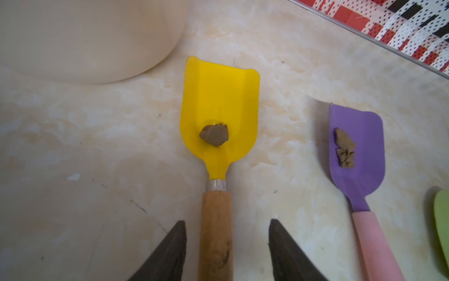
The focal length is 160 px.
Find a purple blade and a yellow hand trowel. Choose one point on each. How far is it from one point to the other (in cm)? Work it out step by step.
Purple blade: pixel (357, 180), depth ≈ 16.1 cm
Yellow hand trowel: pixel (220, 100), depth ≈ 14.7 cm
Difference in the image plane ≈ 15.8 cm
Depth difference = 16.1 - 14.7 = 1.4 cm
Straight-line distance = sqrt(difference in the image plane^2 + depth difference^2) = sqrt(15.8^2 + 1.4^2) = 15.9 cm
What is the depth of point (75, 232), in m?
0.102
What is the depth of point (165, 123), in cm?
14.0
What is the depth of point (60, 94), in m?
0.128
